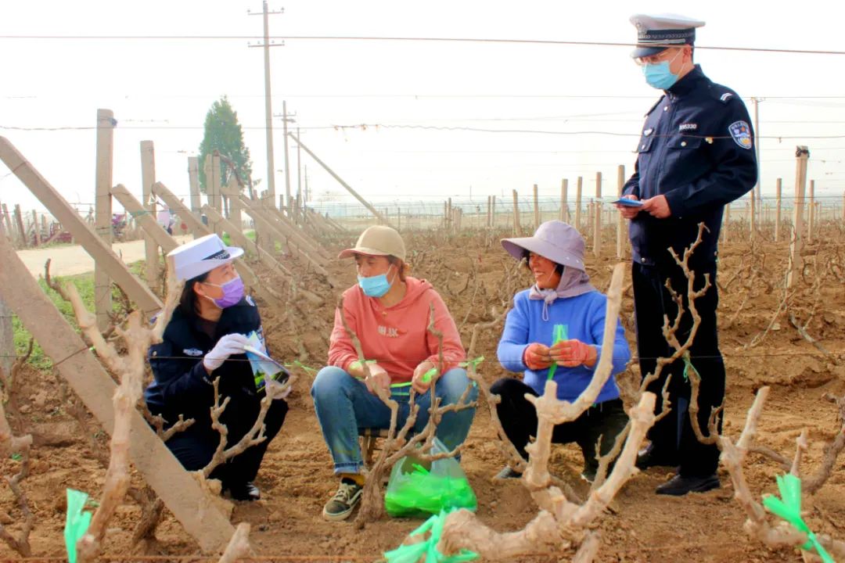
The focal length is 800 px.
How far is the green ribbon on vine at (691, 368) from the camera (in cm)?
283.0
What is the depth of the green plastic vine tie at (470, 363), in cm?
269.5
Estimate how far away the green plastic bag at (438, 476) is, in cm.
262.5
